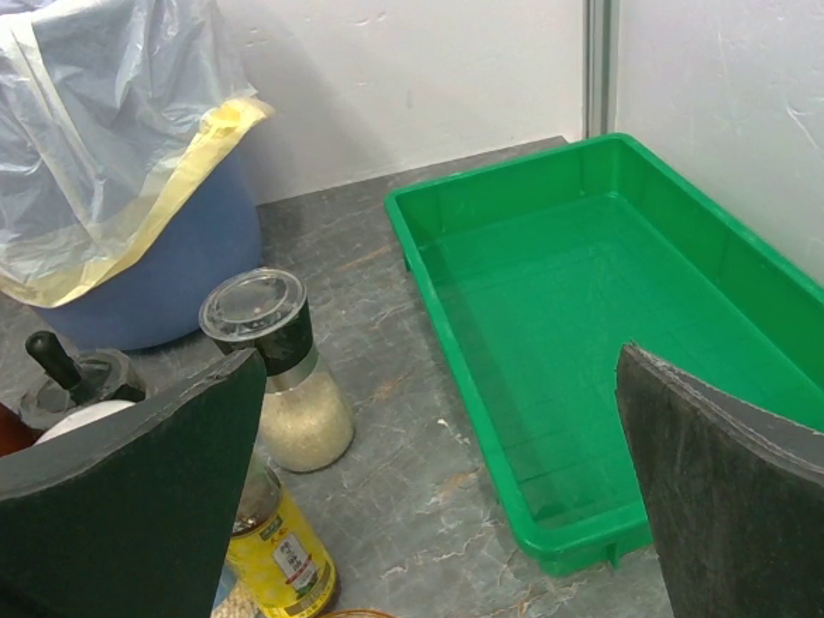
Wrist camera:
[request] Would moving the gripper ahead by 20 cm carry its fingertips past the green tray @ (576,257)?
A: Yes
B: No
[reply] B: No
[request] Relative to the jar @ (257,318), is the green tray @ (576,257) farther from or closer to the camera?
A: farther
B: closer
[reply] A: farther
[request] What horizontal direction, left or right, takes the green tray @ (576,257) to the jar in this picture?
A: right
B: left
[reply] B: left
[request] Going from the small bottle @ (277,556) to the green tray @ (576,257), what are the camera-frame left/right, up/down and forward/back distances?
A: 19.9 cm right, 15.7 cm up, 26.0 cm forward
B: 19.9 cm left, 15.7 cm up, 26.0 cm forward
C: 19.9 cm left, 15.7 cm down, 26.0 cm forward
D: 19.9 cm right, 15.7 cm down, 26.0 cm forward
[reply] A: 19.9 cm right, 15.7 cm up, 26.0 cm forward
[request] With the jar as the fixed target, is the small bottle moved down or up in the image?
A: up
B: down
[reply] A: up
